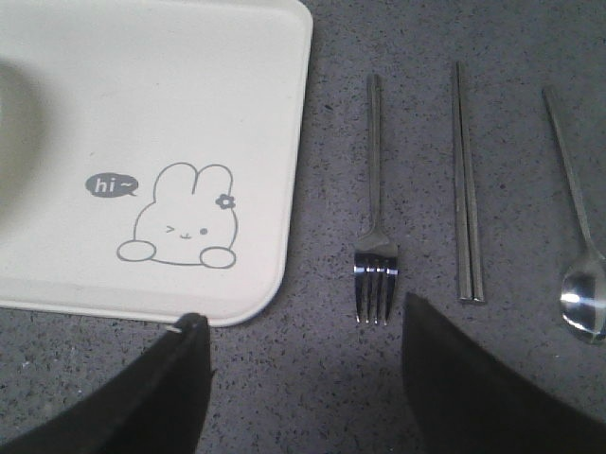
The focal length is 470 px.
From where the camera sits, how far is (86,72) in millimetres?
335

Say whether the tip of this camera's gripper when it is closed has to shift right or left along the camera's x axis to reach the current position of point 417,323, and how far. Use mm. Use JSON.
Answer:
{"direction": "right", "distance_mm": 23}

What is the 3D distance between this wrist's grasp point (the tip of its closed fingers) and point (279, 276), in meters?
0.13

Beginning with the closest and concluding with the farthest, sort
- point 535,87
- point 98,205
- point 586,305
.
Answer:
point 586,305 → point 98,205 → point 535,87

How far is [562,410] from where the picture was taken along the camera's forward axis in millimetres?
70

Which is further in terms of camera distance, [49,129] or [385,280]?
[49,129]

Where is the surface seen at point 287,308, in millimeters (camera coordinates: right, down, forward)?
(-7, 50, 253)

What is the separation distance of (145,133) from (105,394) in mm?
256

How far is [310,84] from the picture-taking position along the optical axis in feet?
1.10

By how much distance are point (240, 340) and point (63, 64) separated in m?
0.24

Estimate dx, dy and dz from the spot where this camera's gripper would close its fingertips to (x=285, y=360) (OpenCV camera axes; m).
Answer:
(-0.010, 0.043, 0.124)

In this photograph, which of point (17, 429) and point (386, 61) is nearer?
point (17, 429)

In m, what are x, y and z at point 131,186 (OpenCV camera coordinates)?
(-0.104, -0.018, 0.289)

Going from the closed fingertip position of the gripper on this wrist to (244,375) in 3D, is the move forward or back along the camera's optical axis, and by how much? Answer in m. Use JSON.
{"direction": "forward", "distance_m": 0.120}

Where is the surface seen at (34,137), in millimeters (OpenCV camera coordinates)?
(-171, -51, 304)

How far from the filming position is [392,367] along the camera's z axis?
240mm

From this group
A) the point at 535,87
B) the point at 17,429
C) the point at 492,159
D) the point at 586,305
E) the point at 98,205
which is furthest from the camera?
the point at 535,87

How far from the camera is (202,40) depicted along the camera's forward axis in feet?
1.16

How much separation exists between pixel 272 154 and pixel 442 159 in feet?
0.36

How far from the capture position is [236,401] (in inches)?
9.08

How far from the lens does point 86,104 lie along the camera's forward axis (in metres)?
0.32

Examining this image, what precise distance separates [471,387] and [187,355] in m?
0.05

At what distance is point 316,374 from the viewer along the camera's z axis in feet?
0.78

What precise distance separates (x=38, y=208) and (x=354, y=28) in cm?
25.9

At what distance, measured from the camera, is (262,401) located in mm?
231

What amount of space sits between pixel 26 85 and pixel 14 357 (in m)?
0.19
